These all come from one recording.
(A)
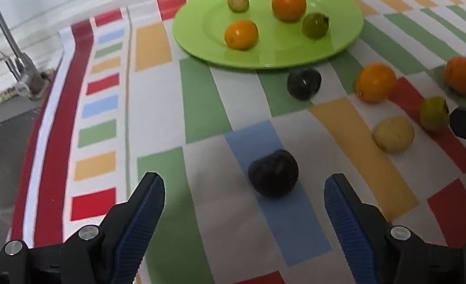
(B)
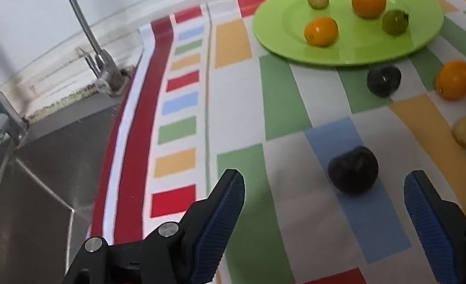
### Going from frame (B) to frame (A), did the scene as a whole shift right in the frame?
no

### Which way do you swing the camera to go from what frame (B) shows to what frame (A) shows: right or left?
right

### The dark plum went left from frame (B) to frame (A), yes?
yes

